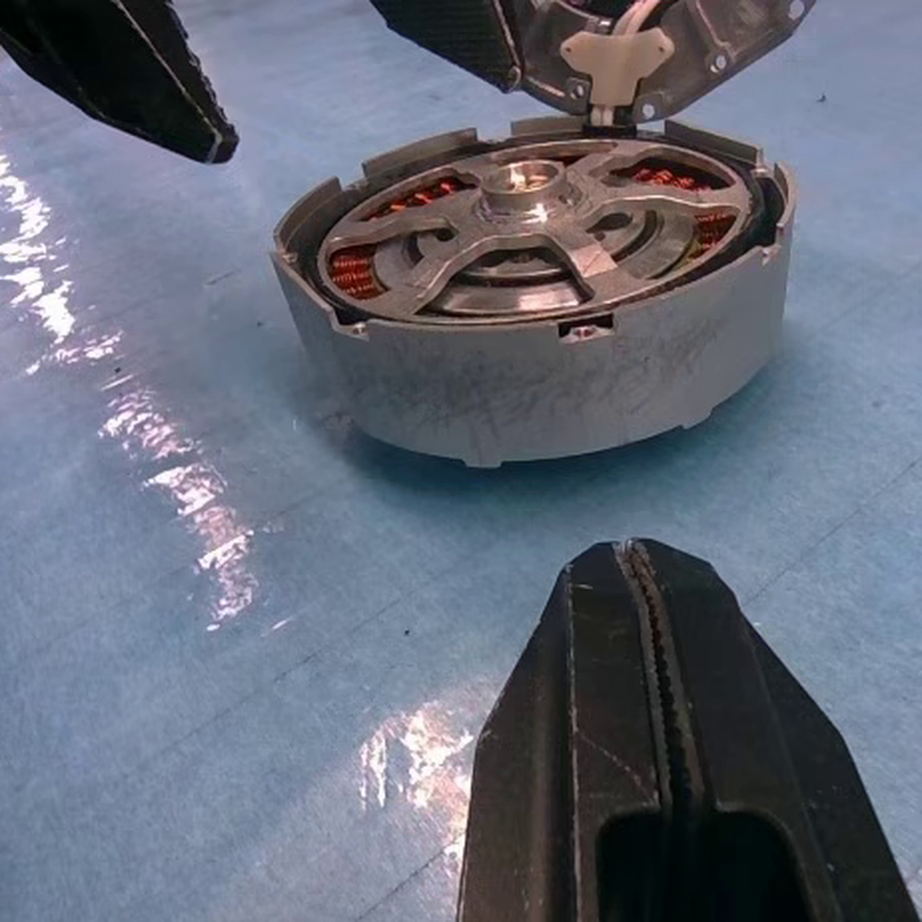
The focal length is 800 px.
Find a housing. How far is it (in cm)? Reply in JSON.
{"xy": [545, 368], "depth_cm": 13.1}
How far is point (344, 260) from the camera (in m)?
0.16
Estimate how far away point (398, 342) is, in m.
0.13
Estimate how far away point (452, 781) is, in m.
0.11
